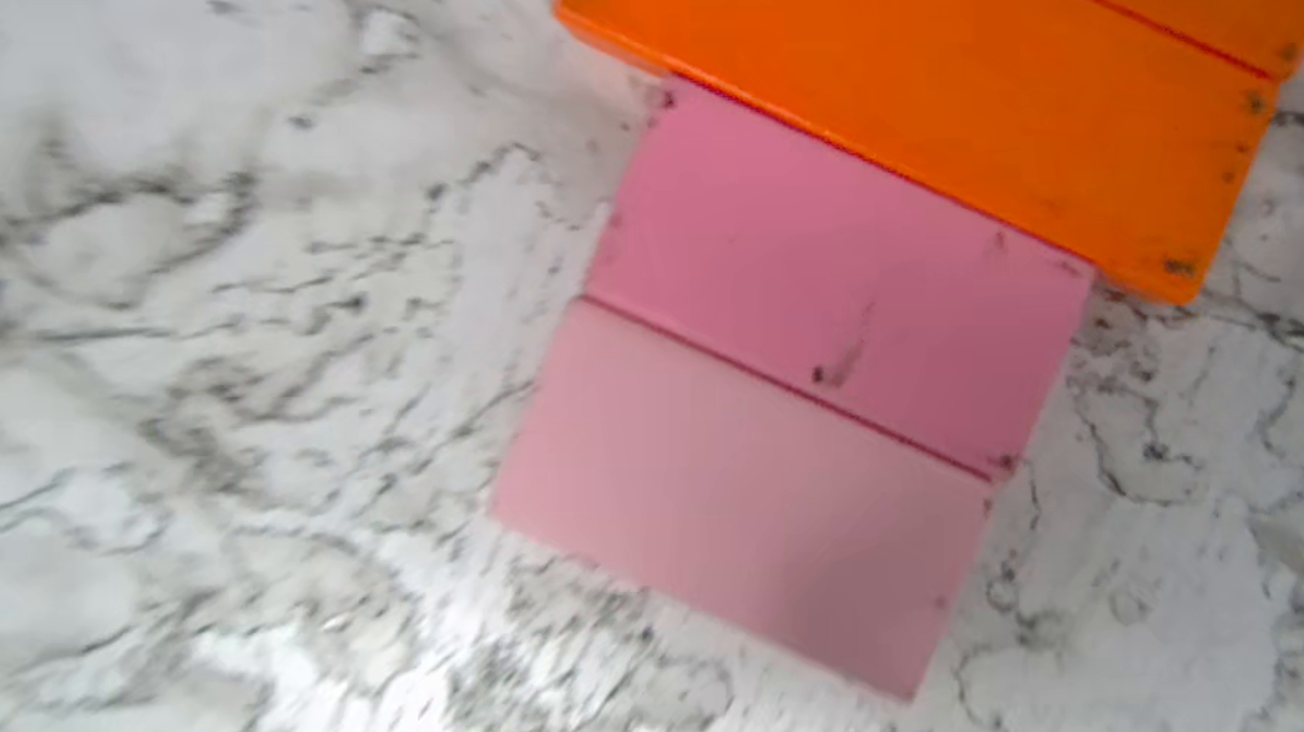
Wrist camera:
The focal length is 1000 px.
estimated width of the pink block at (688,475): 29 mm
the pink block at (688,475) estimated length: 59 mm
camera depth of the pink block at (688,475): 128 mm
